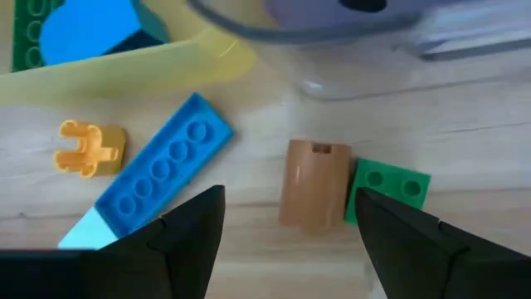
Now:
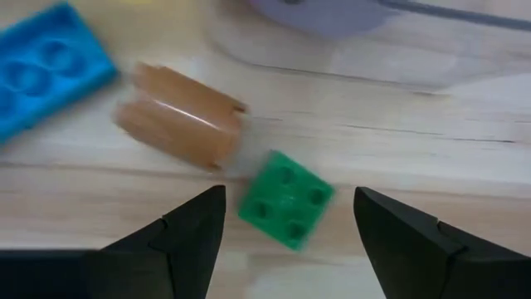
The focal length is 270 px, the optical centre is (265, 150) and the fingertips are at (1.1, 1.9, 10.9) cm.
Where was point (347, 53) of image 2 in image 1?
[423, 70]
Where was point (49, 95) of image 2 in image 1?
[197, 158]
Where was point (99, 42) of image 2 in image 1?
[220, 114]
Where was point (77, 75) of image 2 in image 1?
[210, 140]
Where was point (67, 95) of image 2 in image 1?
[207, 156]
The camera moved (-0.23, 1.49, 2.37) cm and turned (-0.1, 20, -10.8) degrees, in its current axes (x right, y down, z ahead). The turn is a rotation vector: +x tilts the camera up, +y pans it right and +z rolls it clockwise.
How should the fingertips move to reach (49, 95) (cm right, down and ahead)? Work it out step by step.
Match in image 1: (197, 158)
Lens distortion: small
With the camera's turn undone = (197, 158) rotated by (0.1, -20, 10.8) degrees = (82, 134)
Shift in y = 134 - 95 = 39 px
Pixels from centre = 134 - 150 = -16 px
Depth = (focal length · move down - pixels from centre · move ahead) / shift = (270 · 1.49 - (-16) · 2.37) / 39 = (402.3 - (-37.92)) / 39 = 440.22 / 39 = 11.3 cm
Right of the camera ≈ -9.2 cm
Down from the camera ≈ -2.3 cm
Offset = (right, down, depth) - fingertips = (-9.2, -2.3, 11.3) - (1.1, 1.9, 10.9) = (-10.3, -4.2, 0.4) cm
Between the fingers? no
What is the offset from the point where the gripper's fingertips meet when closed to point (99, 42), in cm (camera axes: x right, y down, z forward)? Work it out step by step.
Match in image 1: (220, 114)
Lens distortion: small
With the camera's turn undone = (220, 114) rotated by (0.1, -20, 10.8) degrees = (122, 90)
Shift in y = 90 - 42 = 48 px
Pixels from centre = 90 - 150 = -60 px
Depth = (focal length · move down - pixels from centre · move ahead) / shift = (270 · 1.49 - (-60) · 2.37) / 48 = (402.3 - (-142.2)) / 48 = 544.5 / 48 = 11.3 cm
Right of the camera = (x - centre x) · depth / focal length = (99 - 265) · 11.3 / 270 = -6.9 cm
Down from the camera = (y - centre y) · depth / focal length = (42 - 150) · 11.3 / 270 = -4.5 cm
Offset = (right, down, depth) - fingertips = (-6.9, -4.5, 11.3) - (1.1, 1.9, 10.9) = (-8.0, -6.4, 0.4) cm
Between the fingers? no
